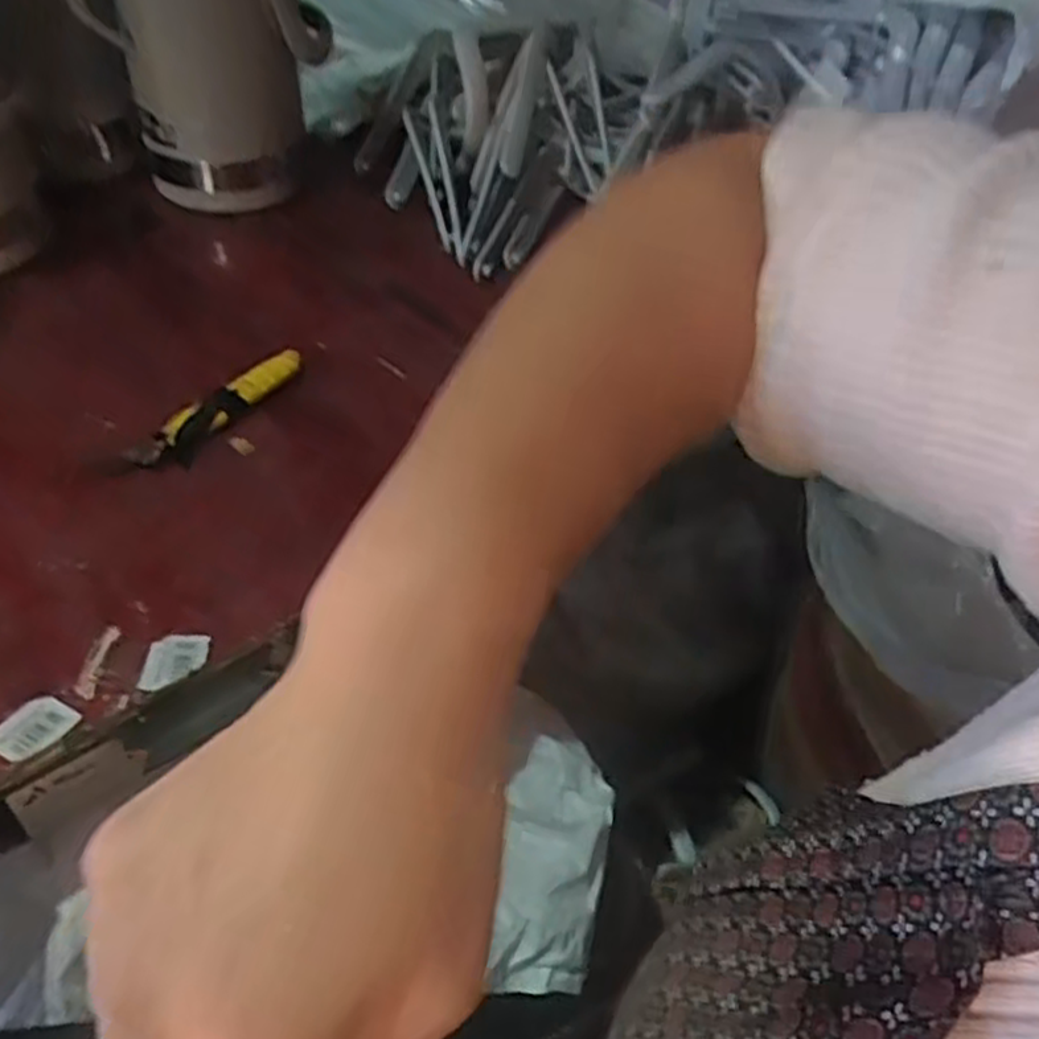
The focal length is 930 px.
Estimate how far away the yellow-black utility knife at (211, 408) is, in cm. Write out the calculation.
Edge pixels: (144, 467), (295, 349)
True size across the view ≈ 12.2 cm
Apparent size = √((295 - 144)² + (467 - 349)²) = 192 px
Depth = focal length × true size / apparent size = 930 × 12.2 / 192 = 59.1 cm
